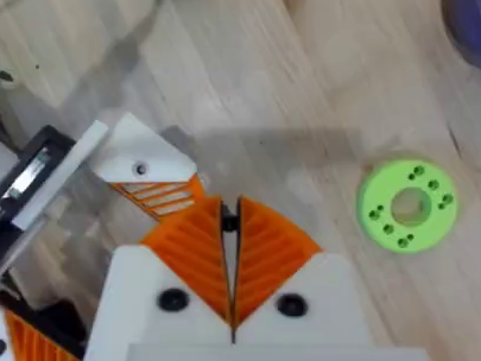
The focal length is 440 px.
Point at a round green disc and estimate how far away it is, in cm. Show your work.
Location: (407, 183)
Endpoints: (358, 206), (456, 206)
Size in pixels = 456 - 358 = 98 px
True size ≈ 9.0 cm
Distance from the camera = focal length * true size / size in pixels = 440 * 9.0 / 98 = 40.4 cm
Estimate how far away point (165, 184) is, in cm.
25.6
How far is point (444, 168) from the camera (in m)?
0.418
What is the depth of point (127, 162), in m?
0.245
